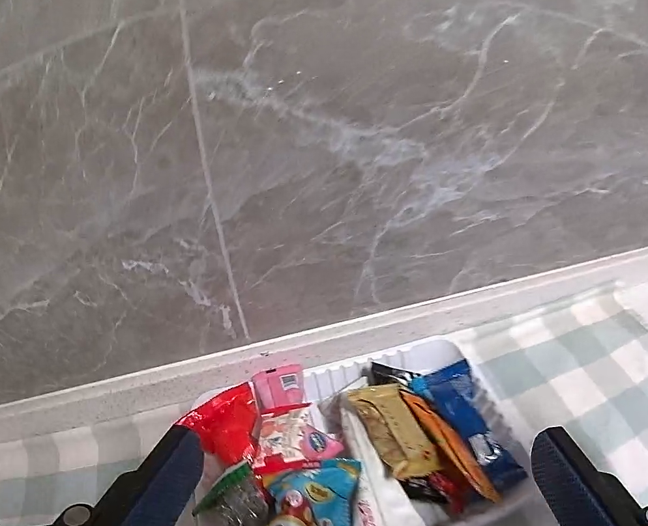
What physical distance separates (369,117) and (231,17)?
5.03 inches

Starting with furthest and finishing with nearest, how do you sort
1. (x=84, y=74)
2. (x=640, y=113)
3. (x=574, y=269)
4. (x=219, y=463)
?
(x=574, y=269) → (x=640, y=113) → (x=219, y=463) → (x=84, y=74)

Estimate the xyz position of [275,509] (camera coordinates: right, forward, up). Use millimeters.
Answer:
(-38, 245, -170)

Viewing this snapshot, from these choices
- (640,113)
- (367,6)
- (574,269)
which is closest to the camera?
(367,6)

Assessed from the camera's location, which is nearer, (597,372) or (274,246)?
(274,246)

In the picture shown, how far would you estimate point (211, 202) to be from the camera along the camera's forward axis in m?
0.30

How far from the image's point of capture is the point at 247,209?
1.017ft

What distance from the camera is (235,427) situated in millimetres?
300

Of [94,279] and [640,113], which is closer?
[94,279]

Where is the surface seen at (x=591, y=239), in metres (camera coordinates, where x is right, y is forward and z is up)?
(0.335, 0.436, 0.043)

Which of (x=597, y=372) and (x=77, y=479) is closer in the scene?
(x=77, y=479)

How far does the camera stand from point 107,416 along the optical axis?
35.2 centimetres

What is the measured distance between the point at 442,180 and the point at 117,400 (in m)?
0.37

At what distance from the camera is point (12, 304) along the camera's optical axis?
279 mm

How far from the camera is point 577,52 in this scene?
29.8 centimetres

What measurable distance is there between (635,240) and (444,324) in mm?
346

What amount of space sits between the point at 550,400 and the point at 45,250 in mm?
484

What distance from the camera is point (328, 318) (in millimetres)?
389

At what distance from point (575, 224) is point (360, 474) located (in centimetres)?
37.1

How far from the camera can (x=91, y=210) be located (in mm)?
270

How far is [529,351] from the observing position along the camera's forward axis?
41.0 centimetres

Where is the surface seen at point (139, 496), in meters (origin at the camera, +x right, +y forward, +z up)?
(-0.042, 0.072, -0.049)

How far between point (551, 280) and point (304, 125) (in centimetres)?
34.3
